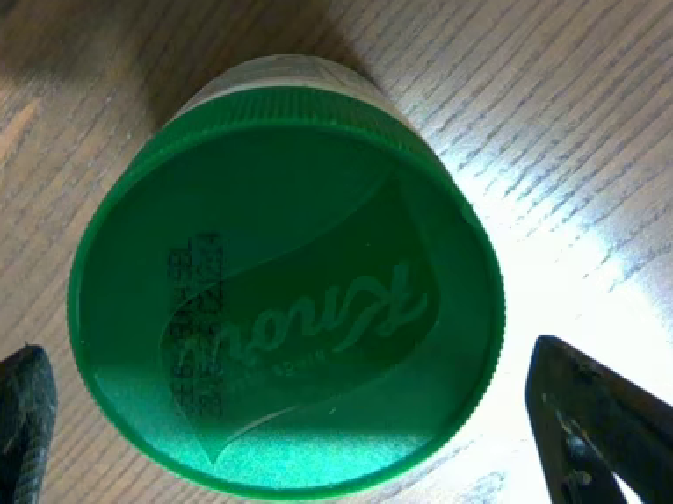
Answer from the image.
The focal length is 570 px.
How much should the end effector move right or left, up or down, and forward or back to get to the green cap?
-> Right by 1 mm / up by 20 mm / back by 1 mm.
